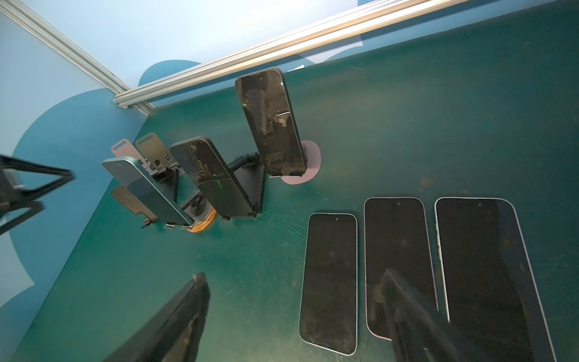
### If a tag for the gripper must sit beside it facing the flat phones at <329, 282>, should it go on the gripper's right or left side?
right

### If the flat phones at <329, 282> slid a bit leftward in the camera's view, would the room between it and the gripper become smaller or larger?
smaller

